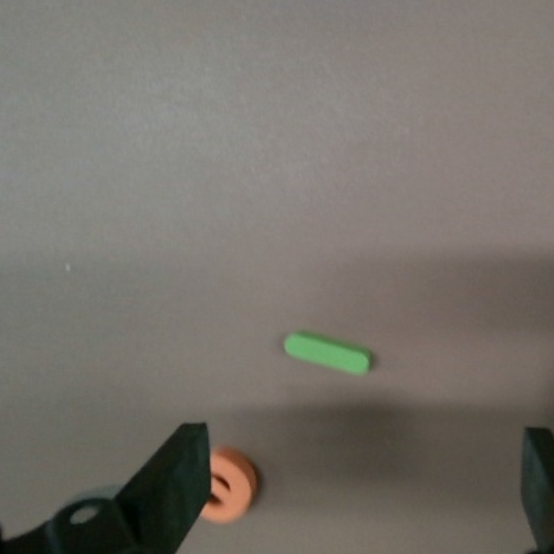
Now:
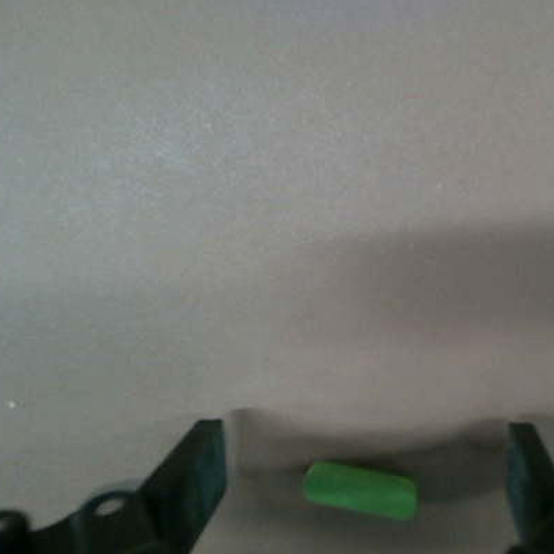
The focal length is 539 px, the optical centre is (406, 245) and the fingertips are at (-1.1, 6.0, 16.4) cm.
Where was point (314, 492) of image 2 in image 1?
[293, 349]
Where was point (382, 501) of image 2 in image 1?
[342, 359]
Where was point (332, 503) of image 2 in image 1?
[306, 358]
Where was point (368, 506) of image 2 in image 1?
[332, 361]
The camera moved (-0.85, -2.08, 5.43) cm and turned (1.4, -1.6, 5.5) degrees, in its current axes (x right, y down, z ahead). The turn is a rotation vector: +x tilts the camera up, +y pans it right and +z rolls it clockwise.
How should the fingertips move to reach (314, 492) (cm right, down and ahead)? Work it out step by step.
Match in image 1: (293, 349)
Lens distortion: small
With the camera's turn undone = (293, 349) rotated by (-1.4, 1.6, -5.5) degrees = (319, 372)
Shift in y = 372 - 492 = -120 px
Pixels from centre = 372 - 245 = 127 px
Depth = (focal length × move down - pixels from centre × move ahead) / shift = (539 × (-2.08) - 127 × 5.43) / (-120) = (-1121.12 - 689.61) / (-120) = -1810.73 / (-120) = 15.1 cm
Right of the camera = (x - centre x) × depth / focal length = (314 - 406) × 15.1 / 539 = -2.6 cm
Down from the camera = (y - centre y) × depth / focal length = (492 - 245) × 15.1 / 539 = 6.9 cm
Offset = (right, down, depth) - fingertips = (-2.6, 6.9, 15.1) - (-1.1, 6.0, 16.4) = (-1.5, 0.9, -1.3) cm
Between the fingers? yes
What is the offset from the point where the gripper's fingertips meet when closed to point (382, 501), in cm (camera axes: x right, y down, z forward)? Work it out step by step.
Match in image 1: (342, 359)
Lens distortion: small
With the camera's turn undone = (342, 359) rotated by (-1.4, 1.6, -5.5) degrees = (369, 377)
Shift in y = 377 - 501 = -124 px
Pixels from centre = 377 - 245 = 132 px
Depth = (focal length × move down - pixels from centre × move ahead) / shift = (539 × (-2.08) - 132 × 5.43) / (-124) = (-1121.12 - 716.76) / (-124) = -1837.88 / (-124) = 14.8 cm
Right of the camera = (x - centre x) × depth / focal length = (382 - 406) × 14.8 / 539 = -0.7 cm
Down from the camera = (y - centre y) × depth / focal length = (501 - 245) × 14.8 / 539 = 7.0 cm
Offset = (right, down, depth) - fingertips = (-0.7, 7.0, 14.8) - (-1.1, 6.0, 16.4) = (0.4, 1.0, -1.6) cm
Between the fingers? yes
